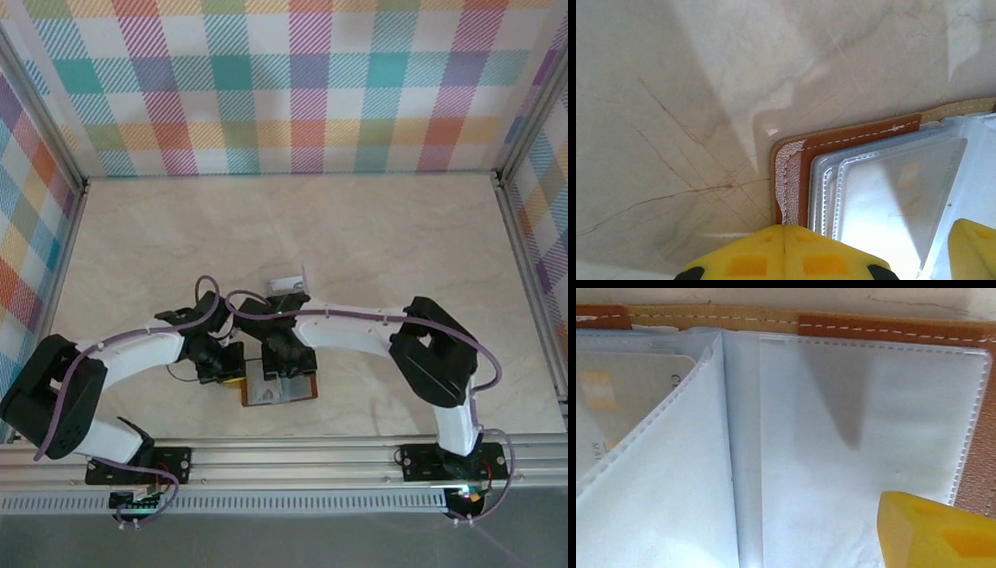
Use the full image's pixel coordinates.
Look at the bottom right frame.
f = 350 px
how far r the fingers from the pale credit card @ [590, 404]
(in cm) Approx. 6.3 centimeters.
